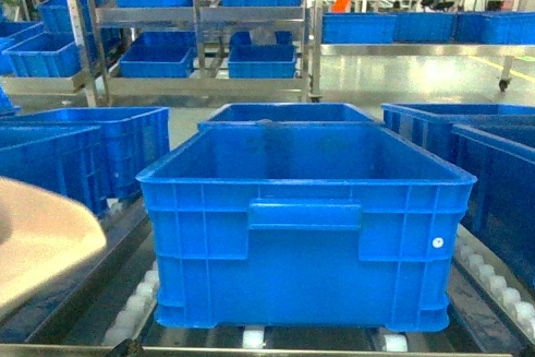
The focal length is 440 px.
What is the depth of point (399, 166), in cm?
64.2
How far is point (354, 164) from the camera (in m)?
0.807
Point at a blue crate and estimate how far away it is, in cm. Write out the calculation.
Pixel: (262, 211)
Edge pixels: (153, 223), (456, 228)
Apparent span = √((456 − 153)² + (228 − 223)²) = 303 px
Real span ≈ 28.9 cm
Distance = focal length × real span ÷ apparent span = 440 × 28.9 ÷ 303 = 42.0 cm
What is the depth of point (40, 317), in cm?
44.3
